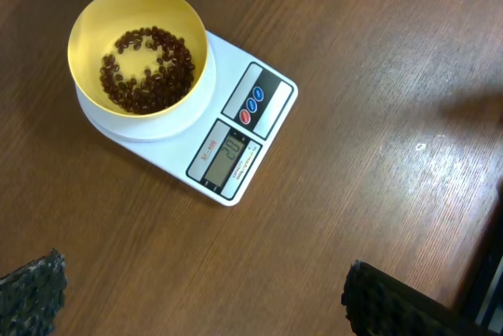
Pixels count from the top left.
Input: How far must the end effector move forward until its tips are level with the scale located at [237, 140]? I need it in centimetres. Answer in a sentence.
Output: For the fingertips to be even with the scale located at [237, 140], the arm must advance 22.5 centimetres.
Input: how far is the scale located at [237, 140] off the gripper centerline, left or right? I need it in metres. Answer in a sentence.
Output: Seen from the wrist camera, the scale located at [237, 140] is offset from the fingertips by 0.028 metres to the right.
